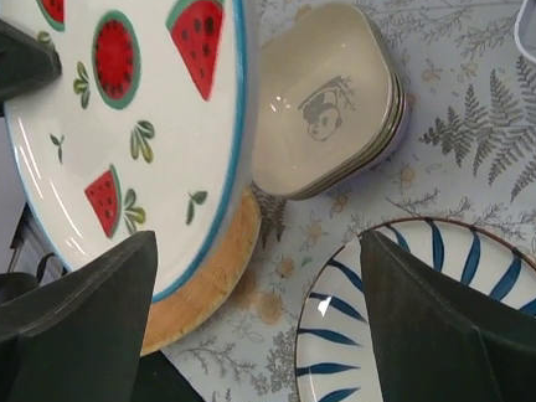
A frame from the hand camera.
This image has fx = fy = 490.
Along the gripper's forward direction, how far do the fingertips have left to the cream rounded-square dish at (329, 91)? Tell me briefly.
24.4 cm ahead.
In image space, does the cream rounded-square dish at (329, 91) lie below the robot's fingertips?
No.
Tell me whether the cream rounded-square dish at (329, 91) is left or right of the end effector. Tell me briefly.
Easy: right.
